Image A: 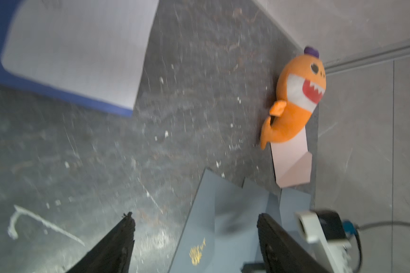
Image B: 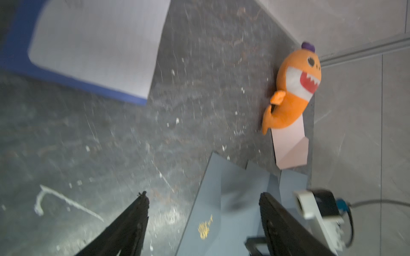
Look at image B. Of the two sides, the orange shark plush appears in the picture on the right.
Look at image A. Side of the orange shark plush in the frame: right.
